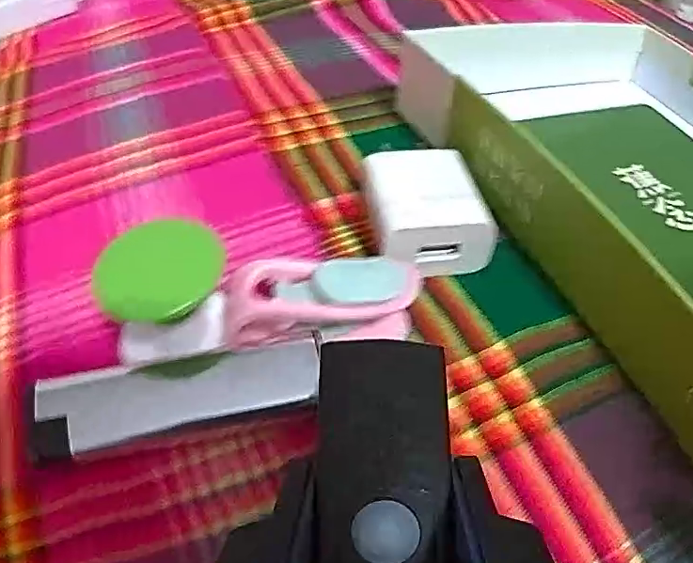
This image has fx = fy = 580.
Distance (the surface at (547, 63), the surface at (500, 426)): 18.0 centimetres
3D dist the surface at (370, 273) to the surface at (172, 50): 21.1 centimetres
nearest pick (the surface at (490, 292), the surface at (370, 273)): The surface at (370, 273)
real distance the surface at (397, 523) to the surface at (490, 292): 8.7 centimetres
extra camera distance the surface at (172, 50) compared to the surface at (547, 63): 4.2 centimetres
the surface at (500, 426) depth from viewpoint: 13.8 centimetres
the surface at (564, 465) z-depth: 13.0 centimetres
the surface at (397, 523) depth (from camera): 9.9 centimetres
